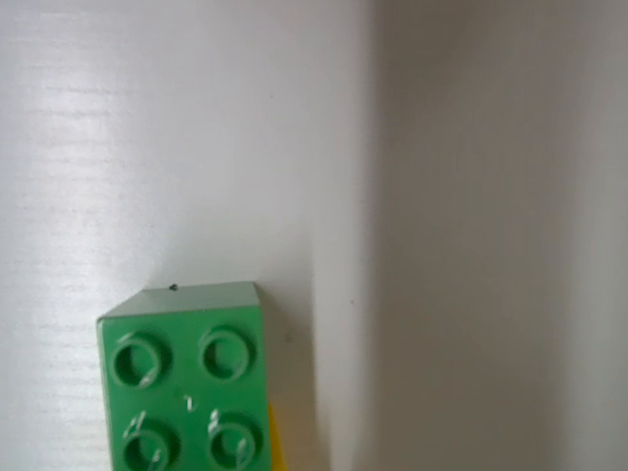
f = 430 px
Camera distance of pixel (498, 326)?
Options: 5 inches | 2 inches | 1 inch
5 inches
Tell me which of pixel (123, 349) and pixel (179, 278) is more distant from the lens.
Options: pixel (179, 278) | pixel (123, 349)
pixel (179, 278)
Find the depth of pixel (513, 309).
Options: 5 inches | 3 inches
5 inches
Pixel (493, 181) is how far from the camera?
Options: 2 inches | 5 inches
5 inches
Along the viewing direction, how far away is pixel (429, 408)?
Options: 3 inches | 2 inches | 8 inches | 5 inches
5 inches
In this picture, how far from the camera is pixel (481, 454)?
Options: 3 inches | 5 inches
5 inches
